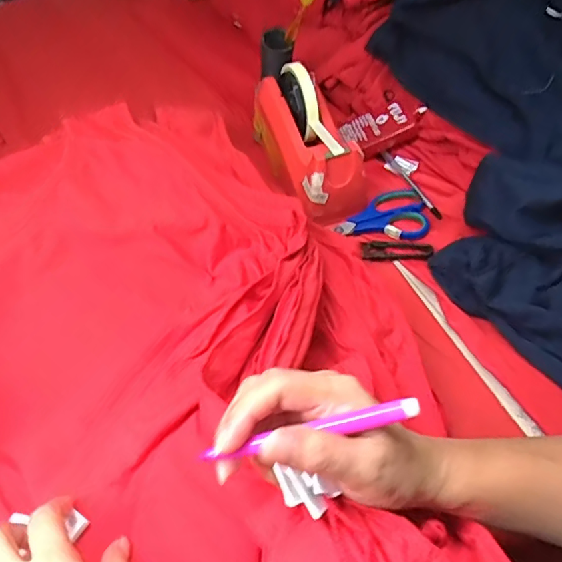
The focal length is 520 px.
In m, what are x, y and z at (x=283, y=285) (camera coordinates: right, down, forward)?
(0.002, 0.003, 0.412)

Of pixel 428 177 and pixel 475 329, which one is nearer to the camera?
pixel 475 329

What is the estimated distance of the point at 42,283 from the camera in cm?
45.5

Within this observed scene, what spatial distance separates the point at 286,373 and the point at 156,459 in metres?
0.158

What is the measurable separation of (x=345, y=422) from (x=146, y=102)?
64.8 centimetres

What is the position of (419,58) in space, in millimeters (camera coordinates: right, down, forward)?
(169, -272, 639)

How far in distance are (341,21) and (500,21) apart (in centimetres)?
19.5

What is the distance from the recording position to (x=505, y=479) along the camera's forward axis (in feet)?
0.980

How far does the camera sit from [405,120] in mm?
645

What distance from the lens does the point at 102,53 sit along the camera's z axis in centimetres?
83.3

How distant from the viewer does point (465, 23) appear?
0.617 m

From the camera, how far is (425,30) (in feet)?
2.035

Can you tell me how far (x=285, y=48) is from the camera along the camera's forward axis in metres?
0.626

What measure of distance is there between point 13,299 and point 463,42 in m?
0.553

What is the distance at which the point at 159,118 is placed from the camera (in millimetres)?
602

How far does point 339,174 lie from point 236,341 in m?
0.261

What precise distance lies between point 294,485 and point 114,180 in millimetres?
348

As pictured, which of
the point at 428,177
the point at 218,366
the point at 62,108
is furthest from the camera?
the point at 62,108

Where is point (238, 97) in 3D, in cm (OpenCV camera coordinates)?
(-6.1, -26.4, 75.5)

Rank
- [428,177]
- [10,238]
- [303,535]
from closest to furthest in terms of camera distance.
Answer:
[303,535], [10,238], [428,177]

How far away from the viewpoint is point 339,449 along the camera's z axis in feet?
0.808

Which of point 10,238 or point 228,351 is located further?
point 10,238

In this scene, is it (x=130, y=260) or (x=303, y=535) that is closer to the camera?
(x=303, y=535)
